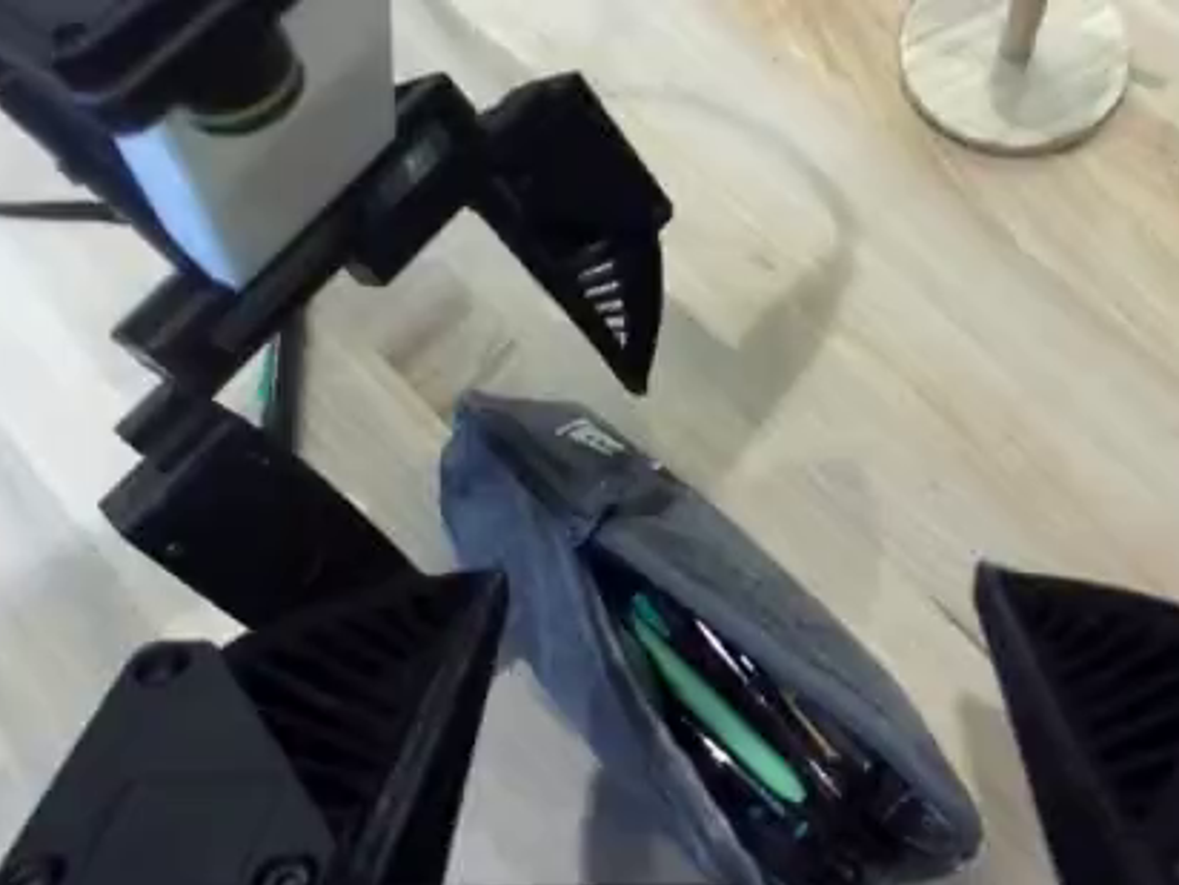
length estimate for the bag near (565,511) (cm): 21.8
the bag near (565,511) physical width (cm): 8.4
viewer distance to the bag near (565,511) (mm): 328
